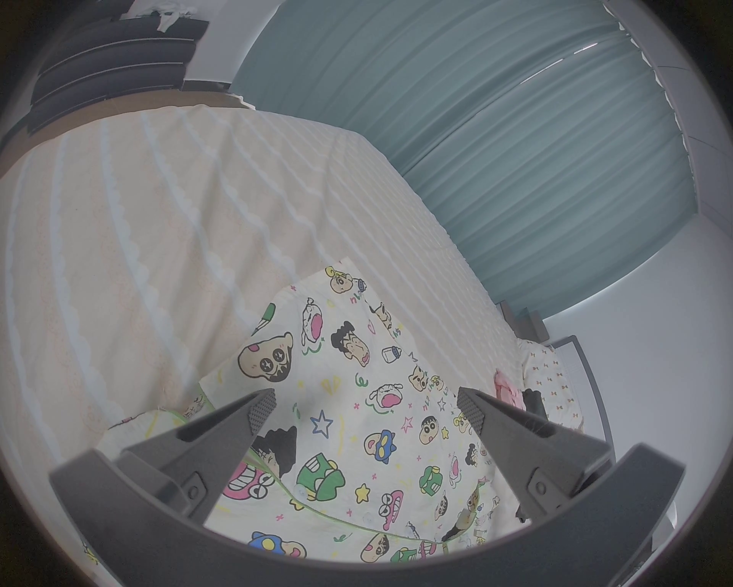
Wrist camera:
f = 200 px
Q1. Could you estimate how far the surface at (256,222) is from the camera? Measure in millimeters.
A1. Approximately 222 mm.

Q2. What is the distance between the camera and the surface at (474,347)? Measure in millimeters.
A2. It's about 554 mm away.

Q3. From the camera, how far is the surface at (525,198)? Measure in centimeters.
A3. The surface at (525,198) sits about 95.0 cm away.

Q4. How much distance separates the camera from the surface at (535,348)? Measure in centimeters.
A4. I'd estimate 104.2 cm.

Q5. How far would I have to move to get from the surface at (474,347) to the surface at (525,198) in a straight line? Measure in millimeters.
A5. About 1084 mm apart.

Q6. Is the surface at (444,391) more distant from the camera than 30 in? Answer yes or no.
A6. no

